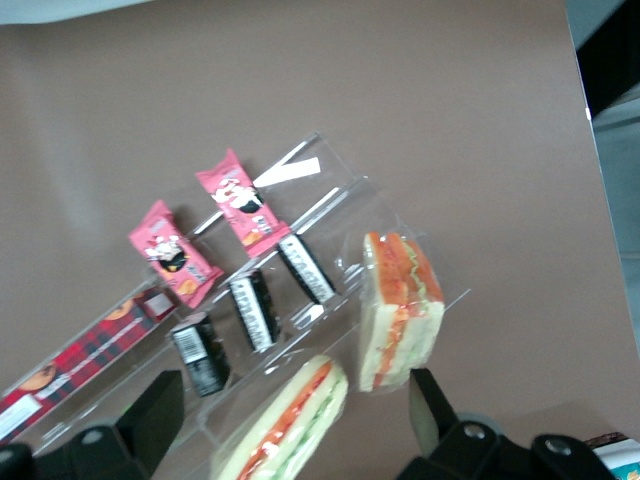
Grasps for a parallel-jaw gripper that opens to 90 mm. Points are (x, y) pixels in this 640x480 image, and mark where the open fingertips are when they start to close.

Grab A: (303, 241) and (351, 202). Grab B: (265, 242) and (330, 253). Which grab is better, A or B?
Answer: B

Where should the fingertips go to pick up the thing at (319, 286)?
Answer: [[278, 282], [324, 238]]

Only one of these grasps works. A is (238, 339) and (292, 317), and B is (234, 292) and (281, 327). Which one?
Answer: A

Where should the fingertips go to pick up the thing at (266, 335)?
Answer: [[232, 315], [281, 298]]

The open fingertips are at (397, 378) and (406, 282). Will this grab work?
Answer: No

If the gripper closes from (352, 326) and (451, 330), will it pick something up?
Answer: Yes

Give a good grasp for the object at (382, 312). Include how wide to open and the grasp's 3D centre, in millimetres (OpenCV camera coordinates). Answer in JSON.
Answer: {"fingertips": [[356, 328], [446, 329]], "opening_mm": 71, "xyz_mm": [61, 69, 301]}

